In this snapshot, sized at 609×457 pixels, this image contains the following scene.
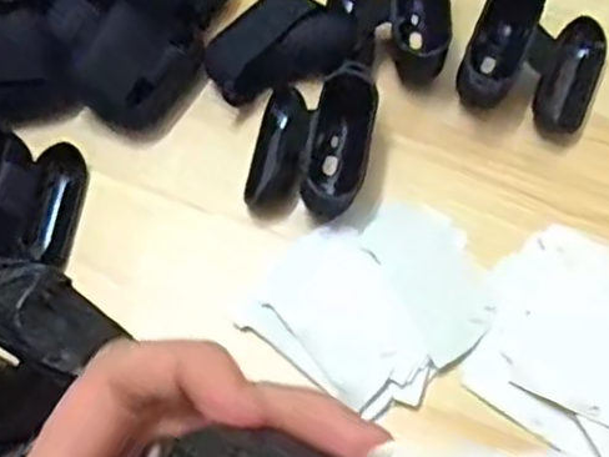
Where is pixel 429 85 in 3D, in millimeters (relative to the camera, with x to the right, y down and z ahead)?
(63, -72, 420)

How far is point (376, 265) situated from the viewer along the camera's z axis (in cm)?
37.4

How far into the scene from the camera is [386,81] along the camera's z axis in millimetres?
420

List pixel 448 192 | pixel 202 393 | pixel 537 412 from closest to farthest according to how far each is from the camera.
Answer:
pixel 202 393
pixel 537 412
pixel 448 192

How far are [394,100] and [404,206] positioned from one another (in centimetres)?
6.0

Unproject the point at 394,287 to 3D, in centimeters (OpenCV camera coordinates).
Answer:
(4.0, 2.6, 37.1)

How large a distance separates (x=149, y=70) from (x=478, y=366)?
0.209 metres

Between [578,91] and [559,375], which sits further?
[578,91]

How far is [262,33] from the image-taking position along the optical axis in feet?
1.307

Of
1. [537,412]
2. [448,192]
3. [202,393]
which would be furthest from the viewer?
[448,192]

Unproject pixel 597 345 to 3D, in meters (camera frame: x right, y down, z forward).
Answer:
(0.126, 0.050, 0.361)

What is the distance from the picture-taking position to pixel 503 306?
0.370 meters

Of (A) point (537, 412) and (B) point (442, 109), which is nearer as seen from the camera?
(A) point (537, 412)

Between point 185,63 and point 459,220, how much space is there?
0.509ft

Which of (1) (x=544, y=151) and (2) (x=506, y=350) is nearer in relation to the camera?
(2) (x=506, y=350)

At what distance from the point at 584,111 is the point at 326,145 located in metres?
0.127

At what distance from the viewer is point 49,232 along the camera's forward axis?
0.387 metres

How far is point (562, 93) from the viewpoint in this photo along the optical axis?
1.342 feet

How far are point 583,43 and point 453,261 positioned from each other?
0.442 feet

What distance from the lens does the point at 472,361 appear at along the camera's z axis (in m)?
0.361

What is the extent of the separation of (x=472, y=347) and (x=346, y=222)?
0.079m

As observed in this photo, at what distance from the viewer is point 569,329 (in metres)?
0.364

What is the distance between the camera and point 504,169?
0.403m
